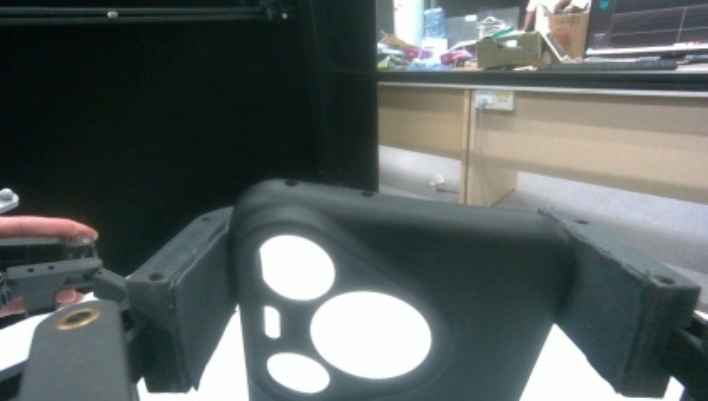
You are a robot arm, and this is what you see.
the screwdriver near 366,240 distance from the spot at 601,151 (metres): not visible
